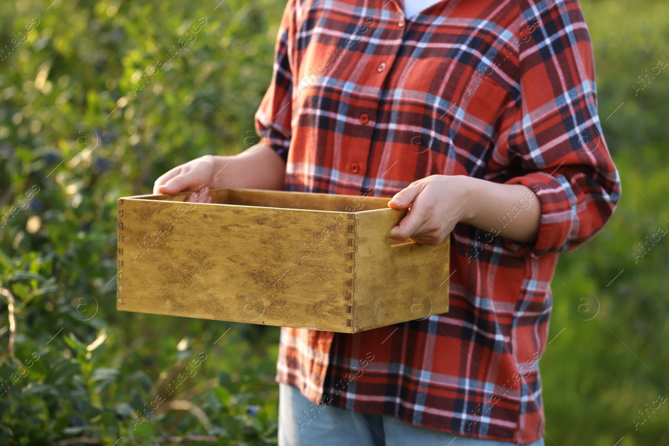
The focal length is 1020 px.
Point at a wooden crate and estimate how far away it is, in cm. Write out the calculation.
Position in the image: (277, 261)
Endpoints: (119, 248), (448, 275)
Span in pixels = sqrt((448 - 119)^2 + (275 - 248)^2) = 330 px
True span ≈ 40.0 cm
Depth = focal length * true span / span in pixels = 1020 * 40.0 / 330 = 123.6 cm
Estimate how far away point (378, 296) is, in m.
1.215
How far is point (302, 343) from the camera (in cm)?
143.5
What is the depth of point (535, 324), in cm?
139.2
